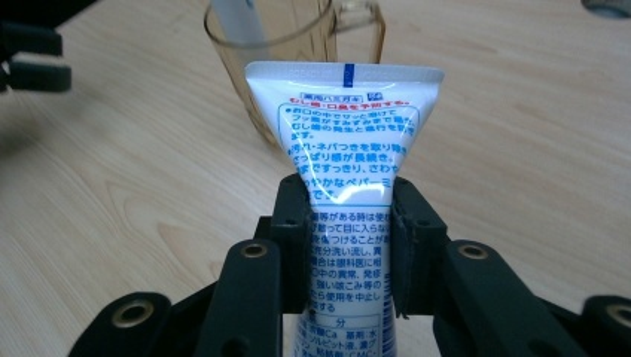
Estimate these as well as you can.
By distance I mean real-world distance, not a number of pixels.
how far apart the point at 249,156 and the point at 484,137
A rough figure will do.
I'd say 7 inches.
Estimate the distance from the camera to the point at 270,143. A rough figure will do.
It's about 10 inches away.
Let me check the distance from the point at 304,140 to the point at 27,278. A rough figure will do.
10 inches or so.
